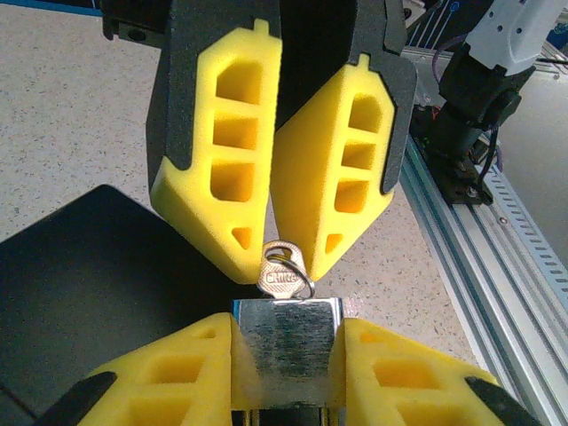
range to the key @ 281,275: 9.6 centimeters.
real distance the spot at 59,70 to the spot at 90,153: 16.8 centimeters.
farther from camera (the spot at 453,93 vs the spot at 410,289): The spot at 453,93.
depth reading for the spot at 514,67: 36.5 centimeters.
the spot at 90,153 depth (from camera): 37.7 centimeters.
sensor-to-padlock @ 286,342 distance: 8.5 centimeters.
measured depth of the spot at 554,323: 35.9 centimeters.
